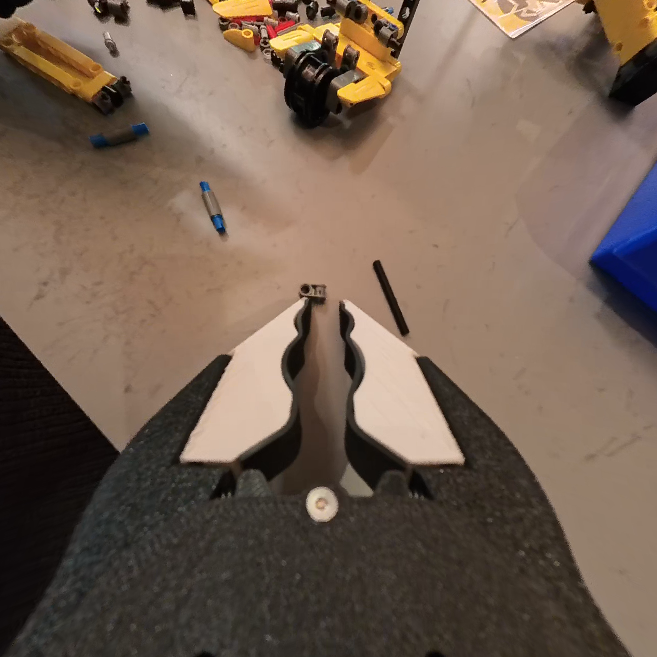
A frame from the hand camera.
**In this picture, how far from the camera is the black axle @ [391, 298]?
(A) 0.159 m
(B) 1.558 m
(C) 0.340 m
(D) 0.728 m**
A

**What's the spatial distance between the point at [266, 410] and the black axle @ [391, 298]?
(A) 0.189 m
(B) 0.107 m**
B

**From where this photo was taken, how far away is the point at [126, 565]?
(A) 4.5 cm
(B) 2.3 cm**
A

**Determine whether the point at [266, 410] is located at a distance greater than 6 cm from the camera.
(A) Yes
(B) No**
A

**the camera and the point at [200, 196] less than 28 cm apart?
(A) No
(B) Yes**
B

